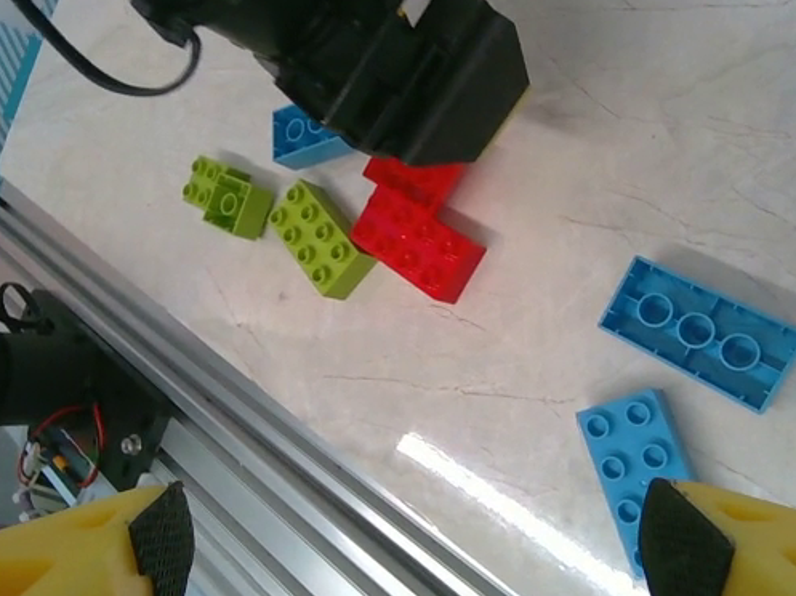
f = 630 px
Excluding the object nearer the left edge of the view, which one remains, the blue block at (723, 342) or the lime green lego at (306, 220)? Return JSON.
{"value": "the blue block"}
If this photo were mirrored left to right, would the green brick at (239, 204) end up on the right half? Return JSON.
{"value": "yes"}
If the robot visits the lime green lego at (306, 220) first and then the blue block at (723, 342), which way does it travel between them, left or right? Return JSON.
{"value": "right"}
Which would a lidar pulse from the camera bounce back from sooner: the blue block at (723, 342) or the green brick at (239, 204)? Return JSON.
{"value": "the blue block"}
